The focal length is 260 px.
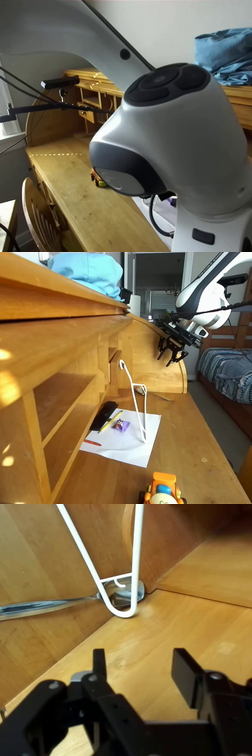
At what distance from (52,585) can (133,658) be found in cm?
12.8

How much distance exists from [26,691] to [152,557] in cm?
24.3

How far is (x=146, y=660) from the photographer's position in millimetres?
273

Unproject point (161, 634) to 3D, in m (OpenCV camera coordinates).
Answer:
(0.039, 0.005, 0.296)

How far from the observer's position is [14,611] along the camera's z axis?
0.908ft

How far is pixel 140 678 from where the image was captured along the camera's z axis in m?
0.256

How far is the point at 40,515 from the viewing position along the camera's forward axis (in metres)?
0.271

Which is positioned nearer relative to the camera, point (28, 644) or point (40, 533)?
point (40, 533)

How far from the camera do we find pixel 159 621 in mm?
316

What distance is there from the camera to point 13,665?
0.298m

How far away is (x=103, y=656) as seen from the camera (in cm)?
15.1

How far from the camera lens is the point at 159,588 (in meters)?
0.370

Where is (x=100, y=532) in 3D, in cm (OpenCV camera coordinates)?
(-3.3, -12.2, 31.8)

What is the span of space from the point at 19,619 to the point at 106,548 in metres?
0.142

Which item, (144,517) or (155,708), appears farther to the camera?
(144,517)

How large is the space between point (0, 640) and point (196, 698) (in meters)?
0.230

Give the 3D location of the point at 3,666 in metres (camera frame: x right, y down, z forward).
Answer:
(-0.145, 0.043, 0.291)

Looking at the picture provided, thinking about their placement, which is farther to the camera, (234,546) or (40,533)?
(234,546)

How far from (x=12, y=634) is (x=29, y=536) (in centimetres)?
11.3

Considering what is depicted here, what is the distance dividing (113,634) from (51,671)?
0.093 metres

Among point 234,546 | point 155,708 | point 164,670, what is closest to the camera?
point 155,708

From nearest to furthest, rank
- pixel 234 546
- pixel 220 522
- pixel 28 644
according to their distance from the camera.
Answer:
pixel 28 644
pixel 234 546
pixel 220 522

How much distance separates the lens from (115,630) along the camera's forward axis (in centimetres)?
34.0
